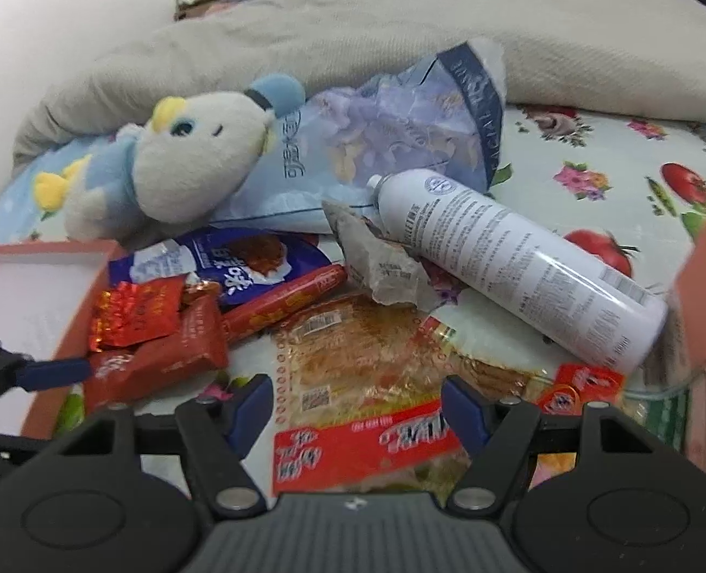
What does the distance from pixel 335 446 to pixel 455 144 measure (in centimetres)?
22.3

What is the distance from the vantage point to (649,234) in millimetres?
275

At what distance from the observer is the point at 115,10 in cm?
105.1

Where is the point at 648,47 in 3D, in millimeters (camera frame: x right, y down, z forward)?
(383, -312, 346)

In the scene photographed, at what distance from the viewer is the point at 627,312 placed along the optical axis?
185 millimetres

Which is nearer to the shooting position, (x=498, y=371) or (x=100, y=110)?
(x=498, y=371)

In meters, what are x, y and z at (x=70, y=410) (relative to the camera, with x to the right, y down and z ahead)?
(-0.225, 0.099, 0.251)

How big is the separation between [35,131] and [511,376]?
0.862m

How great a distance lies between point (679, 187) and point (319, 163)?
36.1 centimetres

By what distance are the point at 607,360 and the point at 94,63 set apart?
0.822 metres

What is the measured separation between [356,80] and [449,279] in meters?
0.273

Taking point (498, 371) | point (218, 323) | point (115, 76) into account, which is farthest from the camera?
point (115, 76)

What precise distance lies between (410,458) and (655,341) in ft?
0.526

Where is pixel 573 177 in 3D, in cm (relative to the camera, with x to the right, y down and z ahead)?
(20.6, -10.2, 32.8)

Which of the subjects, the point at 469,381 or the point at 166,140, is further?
the point at 166,140

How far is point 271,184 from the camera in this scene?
1.022 feet

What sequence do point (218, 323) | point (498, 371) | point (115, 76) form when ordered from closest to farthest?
point (498, 371) < point (218, 323) < point (115, 76)

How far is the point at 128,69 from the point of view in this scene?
492 millimetres

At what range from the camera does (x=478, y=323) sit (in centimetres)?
26.0

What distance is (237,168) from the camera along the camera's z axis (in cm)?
30.2

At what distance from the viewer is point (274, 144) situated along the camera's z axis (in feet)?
1.015

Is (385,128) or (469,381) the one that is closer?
(469,381)

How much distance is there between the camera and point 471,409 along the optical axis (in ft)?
0.326
